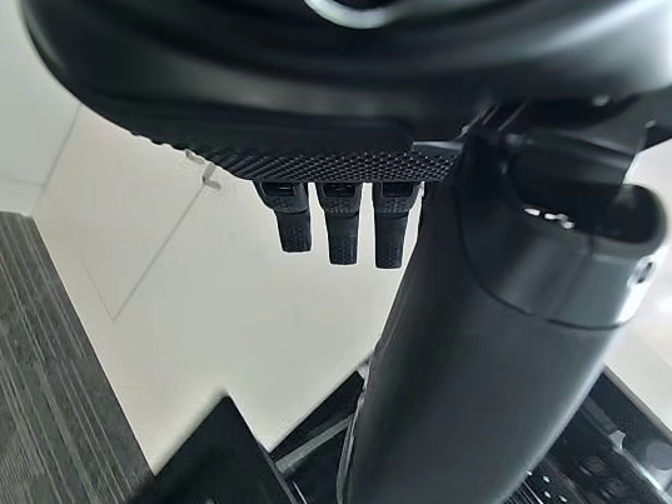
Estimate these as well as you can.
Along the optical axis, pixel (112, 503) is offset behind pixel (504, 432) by 586 mm.
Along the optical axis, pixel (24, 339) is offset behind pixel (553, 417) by 704 mm.
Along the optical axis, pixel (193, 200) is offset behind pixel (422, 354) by 637 mm.
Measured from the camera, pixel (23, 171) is 957 mm away.
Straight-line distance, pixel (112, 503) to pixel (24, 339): 344 mm.
